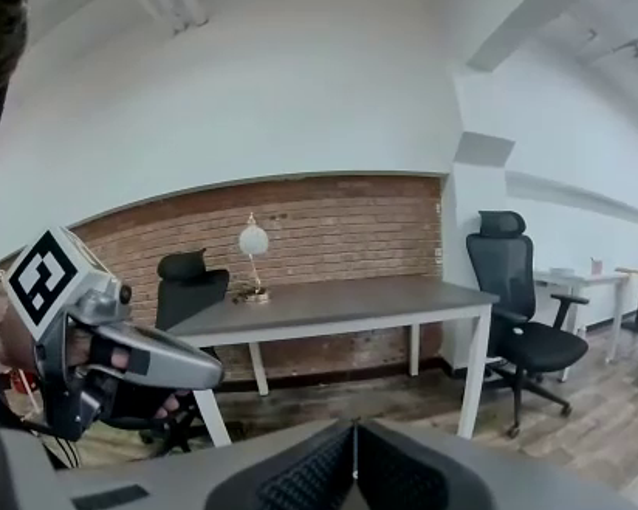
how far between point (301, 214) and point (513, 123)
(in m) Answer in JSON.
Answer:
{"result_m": 1.46}
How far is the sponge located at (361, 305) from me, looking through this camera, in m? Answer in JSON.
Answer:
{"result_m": null}
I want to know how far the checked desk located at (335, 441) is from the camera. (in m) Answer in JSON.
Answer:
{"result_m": null}
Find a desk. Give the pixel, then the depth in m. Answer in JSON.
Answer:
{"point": [341, 304], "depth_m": 0.83}
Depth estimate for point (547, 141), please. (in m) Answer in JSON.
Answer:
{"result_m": 1.31}
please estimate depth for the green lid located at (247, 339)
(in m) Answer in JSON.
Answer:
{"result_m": null}
